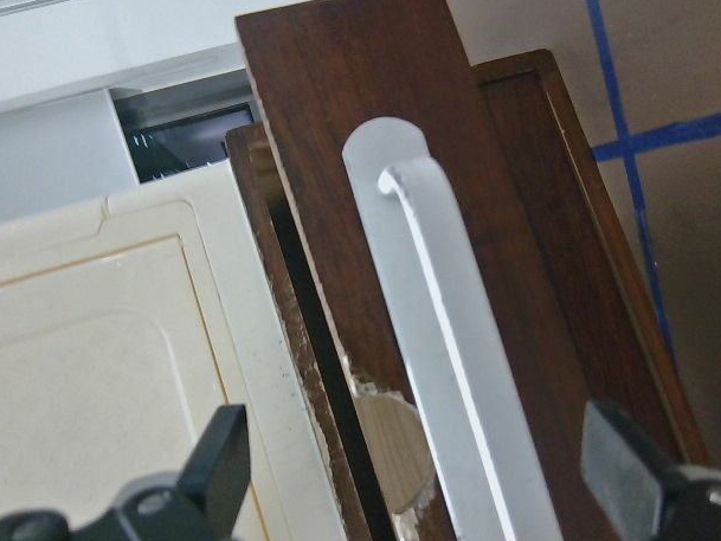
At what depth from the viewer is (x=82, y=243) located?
0.307m

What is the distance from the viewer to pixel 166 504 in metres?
0.097

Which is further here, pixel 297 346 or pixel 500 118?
pixel 500 118

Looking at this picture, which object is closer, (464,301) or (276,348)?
(464,301)

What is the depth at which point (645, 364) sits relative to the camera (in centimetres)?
31.2

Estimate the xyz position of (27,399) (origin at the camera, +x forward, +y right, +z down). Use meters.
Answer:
(0.297, -0.176, 0.068)

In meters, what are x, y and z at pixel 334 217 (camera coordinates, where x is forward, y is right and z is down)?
(0.188, -0.009, -0.018)

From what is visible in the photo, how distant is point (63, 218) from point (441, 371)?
239 mm

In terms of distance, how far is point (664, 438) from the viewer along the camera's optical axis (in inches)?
12.07

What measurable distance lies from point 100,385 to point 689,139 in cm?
32.0

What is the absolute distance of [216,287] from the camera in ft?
1.014

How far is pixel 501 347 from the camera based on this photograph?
0.153m

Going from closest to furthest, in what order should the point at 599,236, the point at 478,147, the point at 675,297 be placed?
the point at 478,147 → the point at 675,297 → the point at 599,236

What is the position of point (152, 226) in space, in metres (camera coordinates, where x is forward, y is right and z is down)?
(0.312, -0.116, -0.024)

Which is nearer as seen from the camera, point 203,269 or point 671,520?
point 671,520

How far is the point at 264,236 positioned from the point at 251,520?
5.95 inches

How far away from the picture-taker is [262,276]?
0.309m

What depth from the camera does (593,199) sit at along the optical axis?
0.323 m

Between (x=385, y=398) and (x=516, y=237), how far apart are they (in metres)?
0.074

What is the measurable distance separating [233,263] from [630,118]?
0.741 ft

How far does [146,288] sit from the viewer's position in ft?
1.008

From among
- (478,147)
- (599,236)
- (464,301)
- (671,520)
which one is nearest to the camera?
(671,520)

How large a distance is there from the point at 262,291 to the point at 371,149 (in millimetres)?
145
